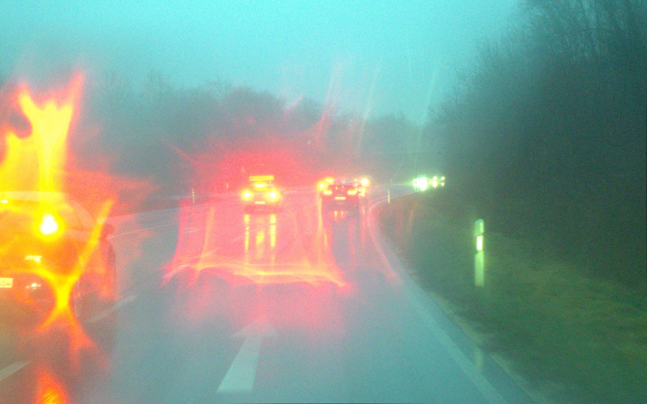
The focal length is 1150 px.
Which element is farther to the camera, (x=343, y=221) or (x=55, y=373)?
(x=343, y=221)

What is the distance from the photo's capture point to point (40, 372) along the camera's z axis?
11285 mm

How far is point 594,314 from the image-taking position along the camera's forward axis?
42.2ft

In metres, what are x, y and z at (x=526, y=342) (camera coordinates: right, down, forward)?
(1.99, 1.39, 11.17)

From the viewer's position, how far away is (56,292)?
1136 cm

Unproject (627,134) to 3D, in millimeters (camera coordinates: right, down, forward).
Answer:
(7435, -1540, 28058)

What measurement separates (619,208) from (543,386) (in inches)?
785

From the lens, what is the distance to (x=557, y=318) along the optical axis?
509 inches

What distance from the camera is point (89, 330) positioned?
1125cm

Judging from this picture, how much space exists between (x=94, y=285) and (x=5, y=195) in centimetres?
128

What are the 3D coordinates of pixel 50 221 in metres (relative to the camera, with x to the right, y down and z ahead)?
(-2.77, 0.23, 11.79)

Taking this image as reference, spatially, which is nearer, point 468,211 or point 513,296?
point 513,296

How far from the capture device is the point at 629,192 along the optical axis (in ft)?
83.3

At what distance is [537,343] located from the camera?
11442 millimetres

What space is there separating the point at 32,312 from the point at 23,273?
396mm

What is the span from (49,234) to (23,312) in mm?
822

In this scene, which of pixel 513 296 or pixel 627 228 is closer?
pixel 513 296

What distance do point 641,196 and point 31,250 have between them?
15408 mm

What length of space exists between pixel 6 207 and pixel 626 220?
1942 centimetres

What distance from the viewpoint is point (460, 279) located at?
16.3m

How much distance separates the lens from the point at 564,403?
8179 millimetres

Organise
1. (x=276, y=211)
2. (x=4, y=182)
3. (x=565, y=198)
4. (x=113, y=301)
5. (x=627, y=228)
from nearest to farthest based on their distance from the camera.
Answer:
(x=4, y=182) < (x=113, y=301) < (x=627, y=228) < (x=565, y=198) < (x=276, y=211)

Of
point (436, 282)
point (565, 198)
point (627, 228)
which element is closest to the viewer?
point (436, 282)
